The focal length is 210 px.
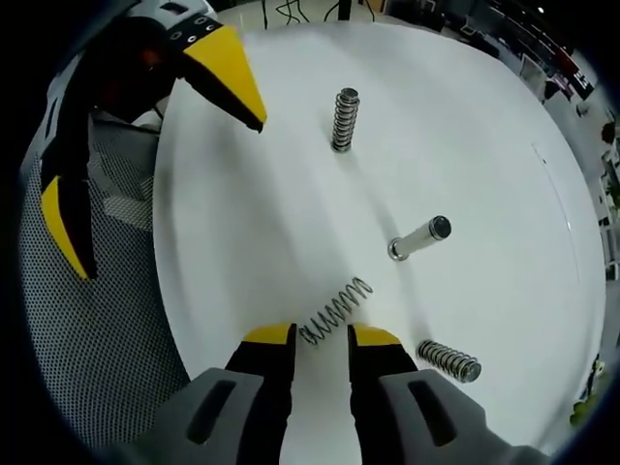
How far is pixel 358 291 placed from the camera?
0.436 feet

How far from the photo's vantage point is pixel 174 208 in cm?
15.0

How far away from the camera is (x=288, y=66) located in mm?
203

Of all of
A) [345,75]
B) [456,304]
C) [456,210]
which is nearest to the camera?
[456,304]

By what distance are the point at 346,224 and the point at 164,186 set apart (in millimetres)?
176

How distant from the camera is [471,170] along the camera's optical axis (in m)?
0.161

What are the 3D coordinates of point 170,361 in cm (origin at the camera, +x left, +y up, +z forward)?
(13.4, -11.5, 12.4)

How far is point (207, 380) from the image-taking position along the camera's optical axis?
0.051m

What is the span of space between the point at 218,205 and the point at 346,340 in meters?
0.139

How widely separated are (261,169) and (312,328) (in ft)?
0.420

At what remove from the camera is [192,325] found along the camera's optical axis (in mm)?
125

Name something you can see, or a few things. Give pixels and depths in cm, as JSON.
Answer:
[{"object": "bare metal pin", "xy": [418, 237], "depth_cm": 9.9}, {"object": "loose spring", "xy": [336, 310], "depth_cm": 13.0}, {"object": "white table", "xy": [465, 127], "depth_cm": 17.8}]

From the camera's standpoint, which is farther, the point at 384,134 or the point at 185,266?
the point at 384,134

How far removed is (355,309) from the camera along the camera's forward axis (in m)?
0.130

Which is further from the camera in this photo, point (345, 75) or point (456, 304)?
point (345, 75)

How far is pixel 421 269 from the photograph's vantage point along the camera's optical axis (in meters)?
0.136

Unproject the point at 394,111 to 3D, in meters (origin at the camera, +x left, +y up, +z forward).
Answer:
(-0.082, 0.132, 0.177)

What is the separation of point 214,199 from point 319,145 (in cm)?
9.8
